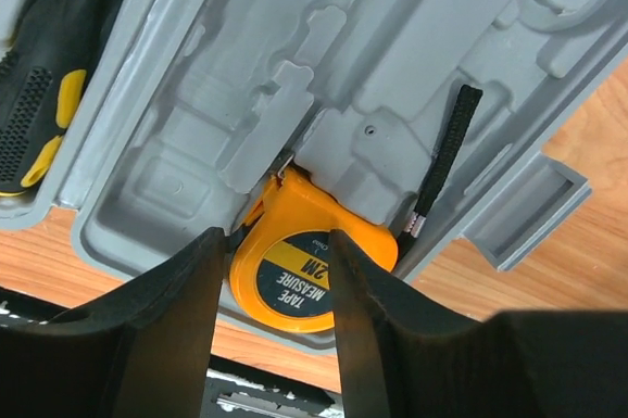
If the camera were centred on the tape measure at (x=278, y=275) and should pan to centre the black-and-yellow screwdriver at (x=27, y=101), which pan direction would be an error, right or left?
Right.
Measured horizontally, which is nearer the left border of the photo: the tape measure at (x=278, y=275) or the black-and-yellow screwdriver at (x=27, y=101)?
The black-and-yellow screwdriver.
